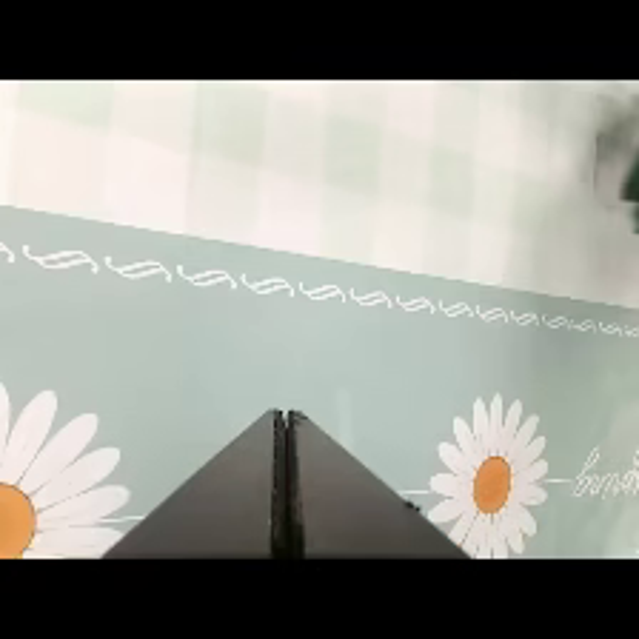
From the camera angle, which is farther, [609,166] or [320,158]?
[609,166]

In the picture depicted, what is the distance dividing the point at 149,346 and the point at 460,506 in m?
0.235

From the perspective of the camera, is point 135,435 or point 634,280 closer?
point 135,435

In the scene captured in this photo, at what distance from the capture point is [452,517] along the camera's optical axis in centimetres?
43.3

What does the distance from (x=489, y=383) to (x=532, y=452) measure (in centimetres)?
6.8

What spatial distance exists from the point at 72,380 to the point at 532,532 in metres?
0.341

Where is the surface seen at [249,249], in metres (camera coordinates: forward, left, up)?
(0.343, 0.024, 0.041)

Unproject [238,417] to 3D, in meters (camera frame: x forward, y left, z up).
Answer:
(0.342, 0.030, -0.044)

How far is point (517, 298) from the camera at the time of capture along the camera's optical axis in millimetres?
462

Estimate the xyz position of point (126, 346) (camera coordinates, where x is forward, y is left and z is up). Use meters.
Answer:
(0.308, 0.077, -0.007)

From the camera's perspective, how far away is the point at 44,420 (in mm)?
287

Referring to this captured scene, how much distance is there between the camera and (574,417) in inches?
19.82

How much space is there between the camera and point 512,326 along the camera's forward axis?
1.508 feet

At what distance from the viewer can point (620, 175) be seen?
0.523 m

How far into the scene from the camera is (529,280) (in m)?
0.468

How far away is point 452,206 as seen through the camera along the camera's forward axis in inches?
16.67

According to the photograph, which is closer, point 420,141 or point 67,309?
point 67,309

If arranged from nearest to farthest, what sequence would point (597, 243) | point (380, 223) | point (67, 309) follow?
point (67, 309) → point (380, 223) → point (597, 243)

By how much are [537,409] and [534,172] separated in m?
0.163

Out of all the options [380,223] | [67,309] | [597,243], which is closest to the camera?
[67,309]

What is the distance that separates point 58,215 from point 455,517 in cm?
29.9

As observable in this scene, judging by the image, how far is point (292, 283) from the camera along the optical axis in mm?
358

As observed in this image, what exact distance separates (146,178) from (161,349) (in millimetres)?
78
